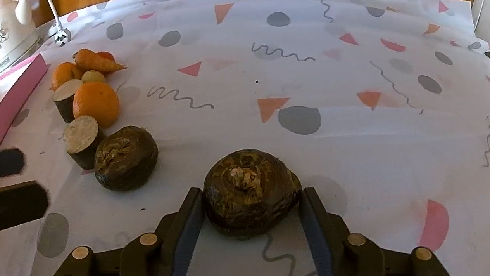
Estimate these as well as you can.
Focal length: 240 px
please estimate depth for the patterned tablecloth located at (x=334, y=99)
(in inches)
The camera is 7.0 in from the patterned tablecloth located at (x=334, y=99).
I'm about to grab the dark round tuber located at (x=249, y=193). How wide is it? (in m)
About 0.044 m.
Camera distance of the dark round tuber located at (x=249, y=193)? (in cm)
The depth is 10.0 cm.
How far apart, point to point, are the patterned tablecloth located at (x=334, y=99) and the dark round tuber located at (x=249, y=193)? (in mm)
Straight line: 115 mm.
